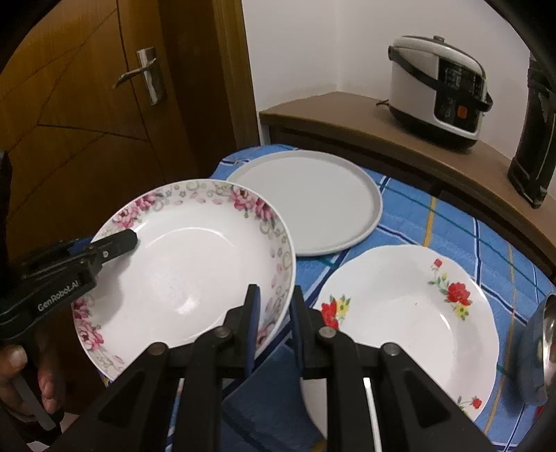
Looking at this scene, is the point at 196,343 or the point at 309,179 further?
the point at 309,179

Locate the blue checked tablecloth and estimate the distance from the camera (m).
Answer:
(433,222), 0.204 m

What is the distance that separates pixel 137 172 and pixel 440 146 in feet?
2.15

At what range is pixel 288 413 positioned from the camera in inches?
4.08

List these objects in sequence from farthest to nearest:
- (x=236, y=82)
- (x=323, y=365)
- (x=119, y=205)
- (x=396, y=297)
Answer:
(x=119, y=205)
(x=236, y=82)
(x=396, y=297)
(x=323, y=365)

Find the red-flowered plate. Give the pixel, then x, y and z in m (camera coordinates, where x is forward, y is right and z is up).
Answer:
(410,323), at (0.132, 0.110, -0.068)

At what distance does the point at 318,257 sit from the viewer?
0.632 ft

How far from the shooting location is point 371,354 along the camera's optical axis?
0.220 ft

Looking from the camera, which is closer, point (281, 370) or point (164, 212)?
point (281, 370)

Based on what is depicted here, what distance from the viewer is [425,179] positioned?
0.26 metres

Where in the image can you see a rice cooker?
(438,89)

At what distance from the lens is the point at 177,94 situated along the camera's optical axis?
392 millimetres

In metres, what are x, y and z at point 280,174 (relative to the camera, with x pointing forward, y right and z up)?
(0.283, 0.012, 0.088)

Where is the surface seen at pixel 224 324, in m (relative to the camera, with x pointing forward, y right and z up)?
(0.085, -0.021, -0.037)

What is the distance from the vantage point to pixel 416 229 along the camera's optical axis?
7.92 inches

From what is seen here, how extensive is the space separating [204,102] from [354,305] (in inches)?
17.44

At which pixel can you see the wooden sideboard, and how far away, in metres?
(346, 114), 0.357 metres

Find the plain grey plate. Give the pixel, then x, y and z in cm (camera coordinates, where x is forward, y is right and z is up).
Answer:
[312, 204], at (24.0, 4.6, 3.8)

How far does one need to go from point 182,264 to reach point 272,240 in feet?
0.24

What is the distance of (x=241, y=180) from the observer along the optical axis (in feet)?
0.92

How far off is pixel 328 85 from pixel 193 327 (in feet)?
2.31

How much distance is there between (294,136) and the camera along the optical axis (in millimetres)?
386

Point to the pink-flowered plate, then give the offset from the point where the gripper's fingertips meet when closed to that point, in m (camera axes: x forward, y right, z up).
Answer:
(187, 267), offset (0.024, -0.066, 0.014)
